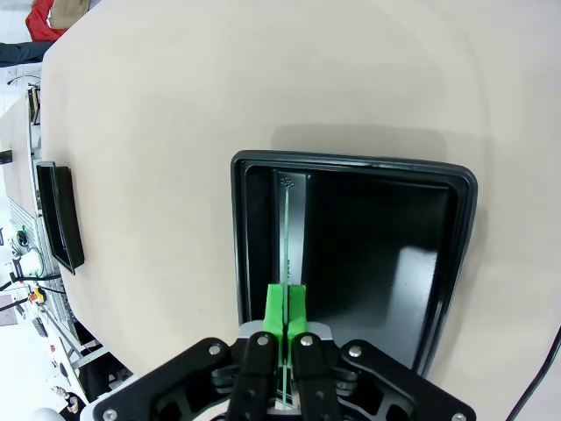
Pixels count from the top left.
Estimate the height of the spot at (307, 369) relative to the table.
0.113 meters.
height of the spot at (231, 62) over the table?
0.000 meters.
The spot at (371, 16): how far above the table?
0.000 meters.
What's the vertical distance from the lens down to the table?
0.179 meters.
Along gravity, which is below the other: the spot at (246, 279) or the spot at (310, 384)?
The spot at (246, 279).
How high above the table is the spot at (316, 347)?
0.102 meters.
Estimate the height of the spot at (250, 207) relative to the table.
0.024 meters.
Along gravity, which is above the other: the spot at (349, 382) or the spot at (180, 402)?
The spot at (180, 402).
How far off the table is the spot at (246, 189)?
0.028 meters.
